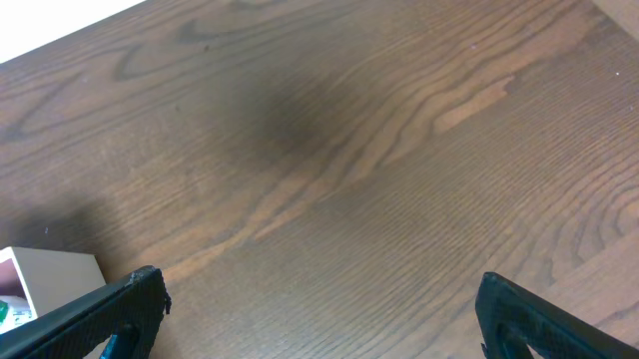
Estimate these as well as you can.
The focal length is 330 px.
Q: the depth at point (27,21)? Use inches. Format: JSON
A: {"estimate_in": 15.2}
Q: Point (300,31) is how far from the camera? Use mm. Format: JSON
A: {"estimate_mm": 401}
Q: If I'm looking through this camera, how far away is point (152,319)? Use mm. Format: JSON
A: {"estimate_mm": 90}
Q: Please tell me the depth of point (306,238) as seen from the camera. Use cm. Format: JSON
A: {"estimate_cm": 32.3}
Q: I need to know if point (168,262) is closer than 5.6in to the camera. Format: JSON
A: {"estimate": false}
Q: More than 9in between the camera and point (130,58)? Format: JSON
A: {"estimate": true}
